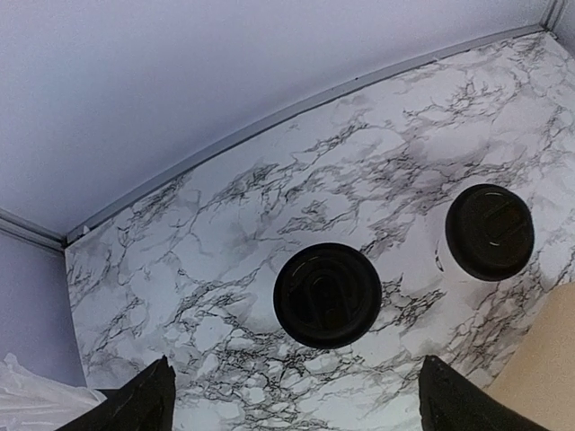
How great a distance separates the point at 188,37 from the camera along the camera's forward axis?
301 mm

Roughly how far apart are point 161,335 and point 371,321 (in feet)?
0.97

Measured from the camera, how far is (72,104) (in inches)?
11.75

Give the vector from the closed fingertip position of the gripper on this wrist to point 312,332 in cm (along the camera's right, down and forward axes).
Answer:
(1.4, 3.3, 13.1)

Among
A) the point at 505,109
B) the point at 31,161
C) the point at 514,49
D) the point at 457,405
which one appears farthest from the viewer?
the point at 514,49

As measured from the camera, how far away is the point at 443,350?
0.30 meters

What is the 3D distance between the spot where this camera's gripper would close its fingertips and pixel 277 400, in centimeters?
27.7

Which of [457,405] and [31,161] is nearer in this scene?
[457,405]

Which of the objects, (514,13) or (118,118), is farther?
(514,13)

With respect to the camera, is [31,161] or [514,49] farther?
[514,49]

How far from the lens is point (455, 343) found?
0.973 feet

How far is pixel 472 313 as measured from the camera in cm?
30.3

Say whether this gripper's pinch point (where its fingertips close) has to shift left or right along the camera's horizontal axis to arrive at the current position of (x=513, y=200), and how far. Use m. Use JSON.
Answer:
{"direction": "right", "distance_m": 0.194}

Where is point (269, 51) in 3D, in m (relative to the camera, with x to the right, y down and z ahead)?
(-0.031, -0.229, 0.364)

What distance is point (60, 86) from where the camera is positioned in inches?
10.62

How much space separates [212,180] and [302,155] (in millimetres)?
138

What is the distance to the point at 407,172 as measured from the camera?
37.9 centimetres

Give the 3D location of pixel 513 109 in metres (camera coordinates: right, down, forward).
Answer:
(0.352, -0.179, 0.375)

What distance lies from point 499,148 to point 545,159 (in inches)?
3.24

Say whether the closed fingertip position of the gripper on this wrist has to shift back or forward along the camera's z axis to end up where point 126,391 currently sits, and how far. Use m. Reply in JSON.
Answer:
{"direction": "back", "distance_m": 0.024}

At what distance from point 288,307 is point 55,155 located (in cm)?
40.0

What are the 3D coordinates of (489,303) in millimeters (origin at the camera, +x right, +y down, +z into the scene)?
(234, 98, 301)

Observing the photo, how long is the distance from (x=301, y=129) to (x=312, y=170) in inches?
2.85

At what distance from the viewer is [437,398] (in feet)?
0.25

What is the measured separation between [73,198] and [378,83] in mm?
549

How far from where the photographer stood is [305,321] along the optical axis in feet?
0.74

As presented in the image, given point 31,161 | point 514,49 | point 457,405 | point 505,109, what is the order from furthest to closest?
point 514,49 > point 505,109 > point 31,161 > point 457,405
